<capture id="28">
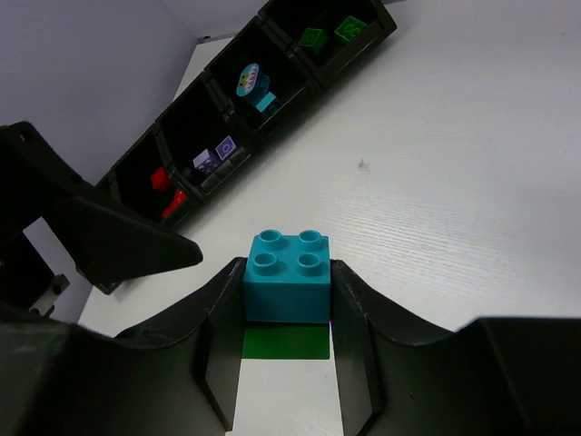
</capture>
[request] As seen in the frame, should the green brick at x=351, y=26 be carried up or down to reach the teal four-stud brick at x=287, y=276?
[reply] down
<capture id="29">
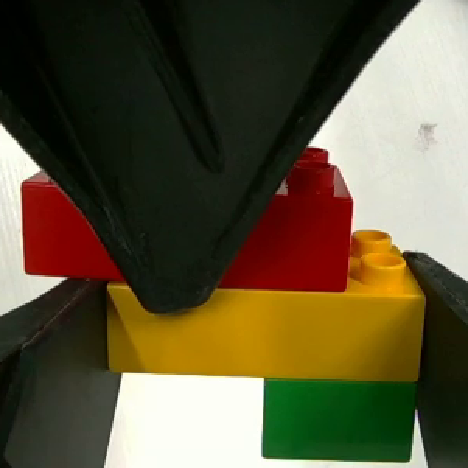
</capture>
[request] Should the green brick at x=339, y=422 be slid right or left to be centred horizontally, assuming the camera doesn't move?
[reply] left
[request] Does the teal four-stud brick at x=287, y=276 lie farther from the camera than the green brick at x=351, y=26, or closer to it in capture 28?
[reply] closer
